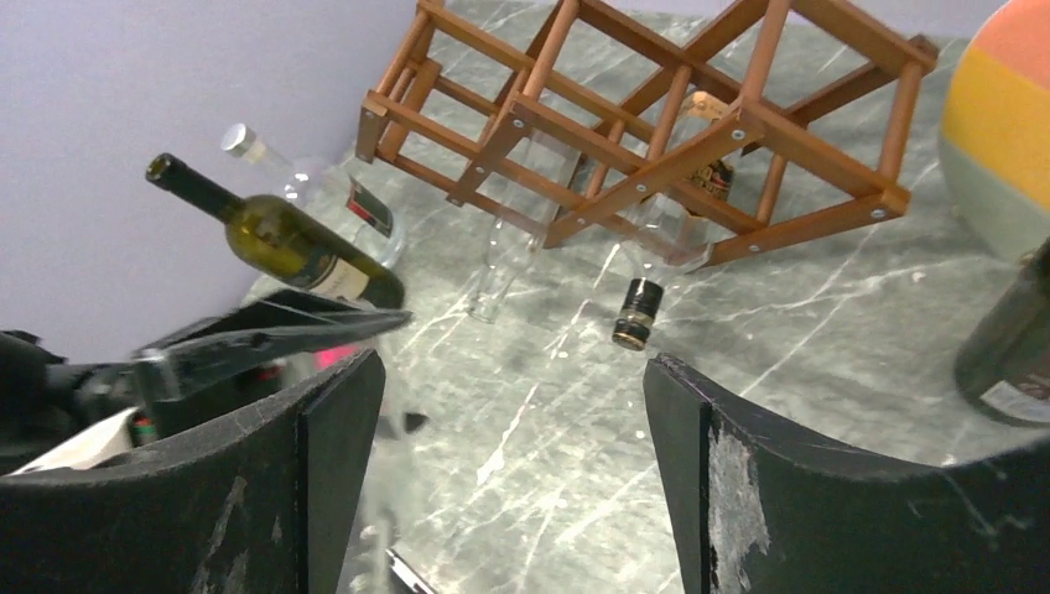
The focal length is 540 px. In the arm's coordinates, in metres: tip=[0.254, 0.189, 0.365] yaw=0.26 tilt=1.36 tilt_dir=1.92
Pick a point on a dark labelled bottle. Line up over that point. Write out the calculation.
Dark labelled bottle: at (1004, 353)
Spot straight below the gripper: (699, 499)
Gap right in the image ≈ 0.197 m
Gap up in the image ≈ 0.060 m
Image right, in the arm's axes = (cos(yaw), sin(yaw)) = (cos(0.26), sin(0.26)) = (0.966, 0.257)
Image up, in the arm's axes = (-sin(yaw), cos(yaw)) = (-0.257, 0.966)
Move = gap right × image right + gap up × image up = 0.197 × (0.966, 0.257) + 0.060 × (-0.257, 0.966) = (0.175, 0.109) m
New position = tip + move = (0.254, 0.189) + (0.175, 0.109) = (0.429, 0.298) m
Distance to move = √(0.175² + 0.109²) = 0.206 m
Lined up before moving (within 0.02 m)? 0.206 ≥ 0.02, so no
